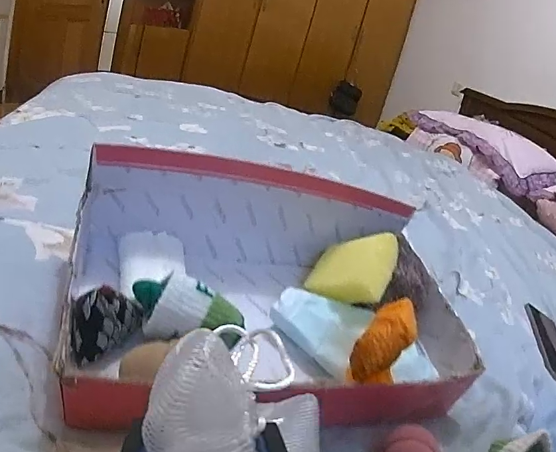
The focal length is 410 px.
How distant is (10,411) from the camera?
15.6cm

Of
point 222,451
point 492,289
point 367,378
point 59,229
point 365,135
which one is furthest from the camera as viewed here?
point 365,135

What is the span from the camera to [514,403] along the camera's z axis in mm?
284

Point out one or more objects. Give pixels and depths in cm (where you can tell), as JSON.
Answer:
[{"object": "yellow sponge", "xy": [353, 266], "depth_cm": 29.8}, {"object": "matching sock", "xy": [184, 299], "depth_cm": 20.6}, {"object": "dark patterned sock", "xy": [101, 322], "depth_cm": 20.2}, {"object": "black phone", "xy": [549, 346]}, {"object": "light blue cloth", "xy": [314, 326], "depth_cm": 27.3}, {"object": "white mesh bath pouf", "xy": [201, 432]}]

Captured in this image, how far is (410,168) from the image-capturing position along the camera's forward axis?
47.86 inches

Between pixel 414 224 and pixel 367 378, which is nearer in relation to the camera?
pixel 367 378

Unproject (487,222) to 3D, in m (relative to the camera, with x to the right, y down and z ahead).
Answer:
(0.552, -0.039, 0.974)

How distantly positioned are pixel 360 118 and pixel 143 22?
1875 mm

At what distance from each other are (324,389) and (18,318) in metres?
0.185

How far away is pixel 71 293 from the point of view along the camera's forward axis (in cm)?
19.7

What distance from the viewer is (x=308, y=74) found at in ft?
9.939

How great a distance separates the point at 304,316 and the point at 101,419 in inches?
6.01

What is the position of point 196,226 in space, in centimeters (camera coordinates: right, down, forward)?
(-6.4, -0.1, 32.1)

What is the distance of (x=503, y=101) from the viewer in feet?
6.816

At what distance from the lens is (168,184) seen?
0.292m

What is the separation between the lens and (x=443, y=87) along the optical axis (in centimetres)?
266.4

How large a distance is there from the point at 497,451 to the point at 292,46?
310.0 cm

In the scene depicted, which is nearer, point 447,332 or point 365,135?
point 447,332
